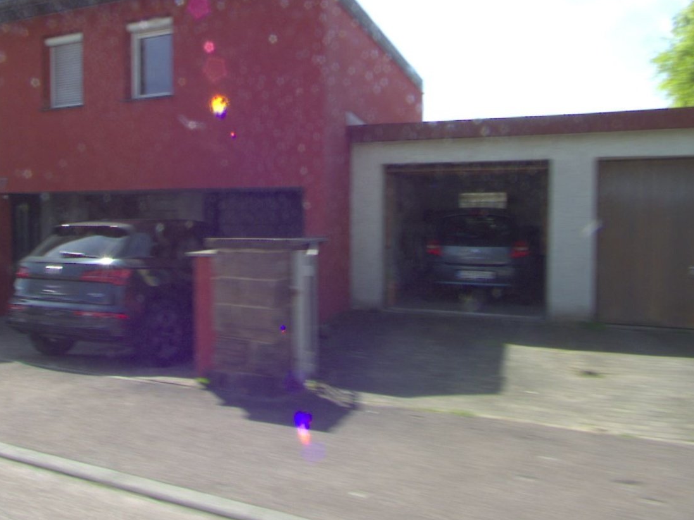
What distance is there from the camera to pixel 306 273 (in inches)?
210

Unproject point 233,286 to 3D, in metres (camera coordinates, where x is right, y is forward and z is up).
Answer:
(-0.96, 5.18, -0.22)

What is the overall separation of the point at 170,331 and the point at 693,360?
5.57m

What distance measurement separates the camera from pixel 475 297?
1117cm

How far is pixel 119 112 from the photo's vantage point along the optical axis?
9.19 m

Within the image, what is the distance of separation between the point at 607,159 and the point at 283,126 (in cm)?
424

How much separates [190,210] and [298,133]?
3.63 meters

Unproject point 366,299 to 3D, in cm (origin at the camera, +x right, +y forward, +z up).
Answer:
(26, 955, -56)

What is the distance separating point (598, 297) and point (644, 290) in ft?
1.78

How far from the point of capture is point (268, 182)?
844cm

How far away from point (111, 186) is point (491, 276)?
6041 mm

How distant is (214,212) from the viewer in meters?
11.2

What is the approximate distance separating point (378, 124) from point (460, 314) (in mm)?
3639

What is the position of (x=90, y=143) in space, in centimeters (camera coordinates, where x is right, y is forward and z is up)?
(-408, 938, 179)

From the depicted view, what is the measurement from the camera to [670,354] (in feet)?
24.5

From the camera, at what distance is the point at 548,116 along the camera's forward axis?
8.42 m

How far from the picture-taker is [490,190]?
14.6 metres

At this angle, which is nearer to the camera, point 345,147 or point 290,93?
point 290,93

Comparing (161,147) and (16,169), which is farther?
(16,169)

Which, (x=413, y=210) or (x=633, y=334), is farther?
(x=413, y=210)

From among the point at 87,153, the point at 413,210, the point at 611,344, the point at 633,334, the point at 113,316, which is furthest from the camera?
the point at 413,210

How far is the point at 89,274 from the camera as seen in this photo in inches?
245

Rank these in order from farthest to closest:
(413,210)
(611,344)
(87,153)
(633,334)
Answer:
(413,210), (87,153), (633,334), (611,344)
